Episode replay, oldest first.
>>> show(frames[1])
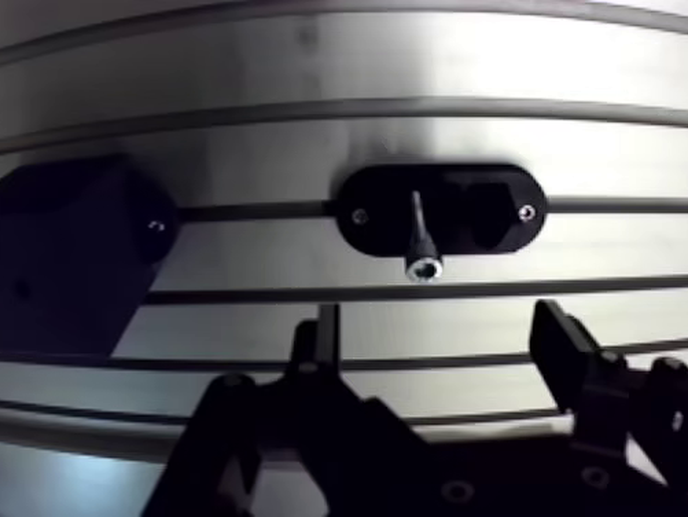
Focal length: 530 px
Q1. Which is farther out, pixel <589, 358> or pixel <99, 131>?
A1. It's pixel <99, 131>.

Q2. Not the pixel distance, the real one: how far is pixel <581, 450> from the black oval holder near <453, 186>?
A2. That's roughly 16.9cm.

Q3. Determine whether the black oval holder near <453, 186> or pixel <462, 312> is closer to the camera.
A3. The black oval holder near <453, 186> is closer.

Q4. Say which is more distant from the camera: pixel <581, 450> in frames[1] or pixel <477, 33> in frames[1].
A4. That would be pixel <477, 33> in frames[1].

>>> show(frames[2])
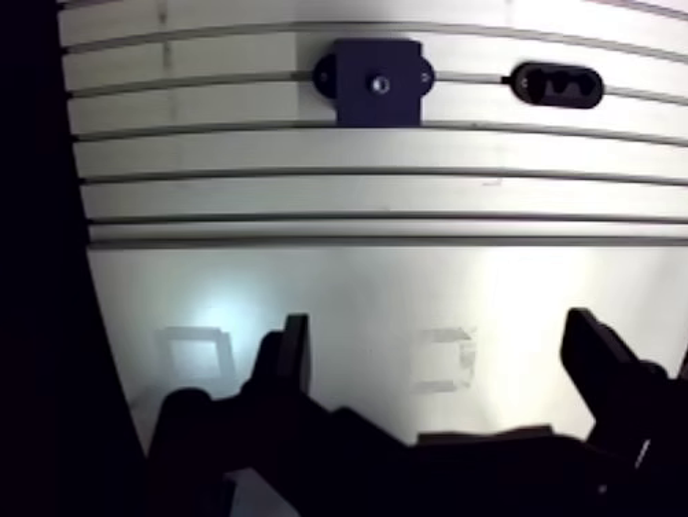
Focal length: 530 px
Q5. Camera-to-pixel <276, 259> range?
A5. That's 57.3cm.

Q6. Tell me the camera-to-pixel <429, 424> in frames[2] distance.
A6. Around 68.0cm.

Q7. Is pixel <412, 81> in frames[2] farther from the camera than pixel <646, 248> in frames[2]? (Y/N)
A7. N

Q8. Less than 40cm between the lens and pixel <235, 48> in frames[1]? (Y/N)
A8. Y

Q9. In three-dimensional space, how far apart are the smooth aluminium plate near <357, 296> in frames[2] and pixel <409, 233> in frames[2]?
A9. roughly 9.3cm

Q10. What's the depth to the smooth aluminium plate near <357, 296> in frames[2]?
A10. Estimated at 59.6cm.

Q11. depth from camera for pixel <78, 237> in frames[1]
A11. The depth is 19.8cm.

